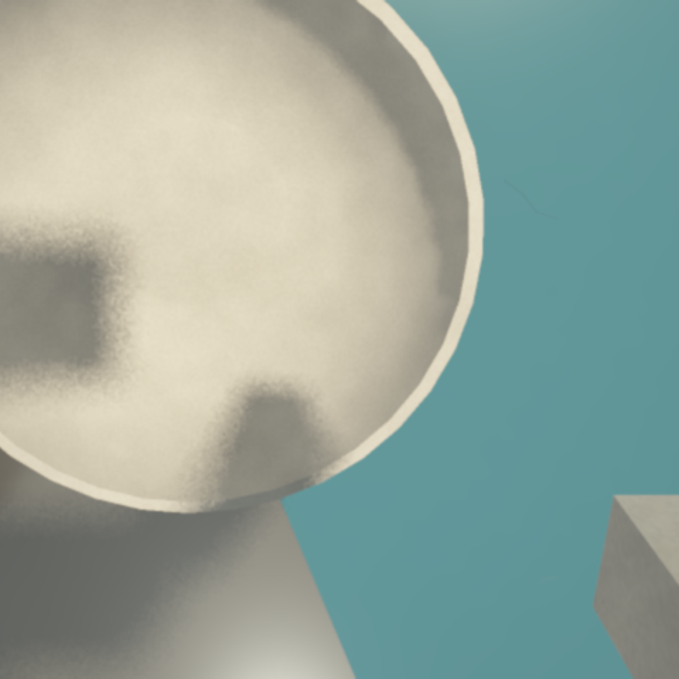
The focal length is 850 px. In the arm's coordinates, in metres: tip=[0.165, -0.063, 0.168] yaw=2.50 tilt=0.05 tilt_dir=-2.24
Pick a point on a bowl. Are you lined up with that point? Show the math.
Bowl: at (183, 238)
Where the gripper would land: (243, 240)
Offset right in the image ≈ -0.016 m
Offset up in the image ≈ 0.000 m
Image right, in the arm's axes = (cos(yaw), sin(yaw)) = (cos(2.50), sin(2.50)) = (-0.801, 0.598)
Image up, in the arm's axes = (-sin(yaw), cos(yaw)) = (-0.598, -0.801)
Move = offset right × image right + offset up × image up = -0.016 × (-0.801, 0.598) + 0.000 × (-0.598, -0.801) = (0.013, -0.010) m
New position = tip + move = (0.165, -0.063) + (0.013, -0.010) = (0.178, -0.073) m
Distance to move = √(0.013² + (-0.010)²) = 0.016 m
Lined up (within 0.02 m)? 0.016 < 0.02, so yes
